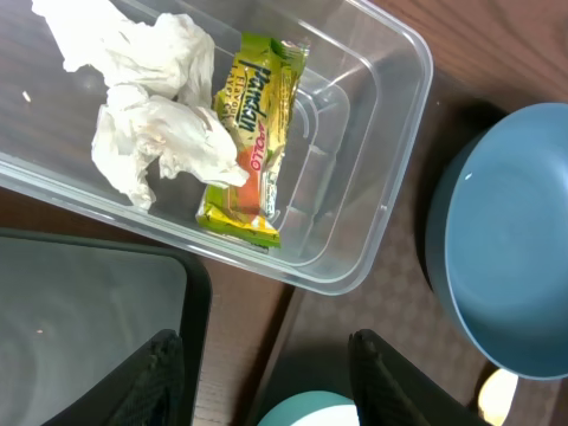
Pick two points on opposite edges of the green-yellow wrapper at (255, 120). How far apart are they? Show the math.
True size ≈ 11.6 cm
Edge pixels: (237, 236), (268, 37)
Size in the image = √((268 − 237)² + (236 − 37)²) = 201 px
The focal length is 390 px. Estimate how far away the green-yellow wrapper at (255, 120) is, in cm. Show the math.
Distance from the camera = focal length × true size / size in the image = 390 × 11.6 / 201 = 22.5 cm
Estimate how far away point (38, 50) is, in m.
0.224
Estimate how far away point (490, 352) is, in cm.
27.5
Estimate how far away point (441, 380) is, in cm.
31.0
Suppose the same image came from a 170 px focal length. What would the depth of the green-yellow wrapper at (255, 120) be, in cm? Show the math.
Distance from the camera = focal length × true size / size in the image = 170 × 11.6 / 201 = 9.8 cm
